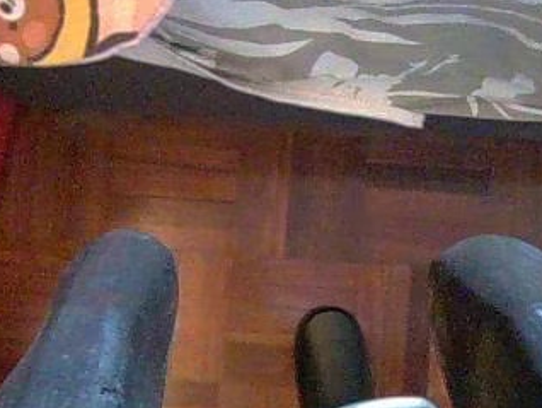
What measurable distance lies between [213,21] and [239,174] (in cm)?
31.0

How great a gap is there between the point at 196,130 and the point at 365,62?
277mm

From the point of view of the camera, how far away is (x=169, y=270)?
9.5cm

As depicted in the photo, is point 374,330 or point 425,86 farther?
point 374,330

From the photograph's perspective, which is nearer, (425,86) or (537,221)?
(425,86)

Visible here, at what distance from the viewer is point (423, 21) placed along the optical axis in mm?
373

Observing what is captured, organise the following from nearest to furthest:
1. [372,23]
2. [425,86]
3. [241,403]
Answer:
1. [372,23]
2. [425,86]
3. [241,403]

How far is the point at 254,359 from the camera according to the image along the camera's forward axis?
26.26 inches

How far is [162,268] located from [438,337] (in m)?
0.043

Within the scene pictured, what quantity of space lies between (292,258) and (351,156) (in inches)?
4.58

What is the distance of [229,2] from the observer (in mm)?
353

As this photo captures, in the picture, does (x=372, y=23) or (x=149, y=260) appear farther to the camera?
(x=372, y=23)

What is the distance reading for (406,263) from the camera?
26.73 inches

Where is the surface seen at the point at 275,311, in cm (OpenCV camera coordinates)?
(0.3, 10.6, 67.0)

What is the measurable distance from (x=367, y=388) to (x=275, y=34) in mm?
361

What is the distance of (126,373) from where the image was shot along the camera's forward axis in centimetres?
6.6

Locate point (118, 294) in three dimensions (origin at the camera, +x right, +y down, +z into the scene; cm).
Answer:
(-1.7, 1.0, 7.7)

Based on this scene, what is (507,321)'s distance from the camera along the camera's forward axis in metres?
0.076

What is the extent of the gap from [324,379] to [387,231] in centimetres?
15.9

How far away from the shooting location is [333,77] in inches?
17.97

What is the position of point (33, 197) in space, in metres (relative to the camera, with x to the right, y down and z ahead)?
(-0.235, -0.006, 0.670)

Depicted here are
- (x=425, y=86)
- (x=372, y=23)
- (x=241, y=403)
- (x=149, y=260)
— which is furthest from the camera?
(x=241, y=403)

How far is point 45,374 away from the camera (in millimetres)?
63
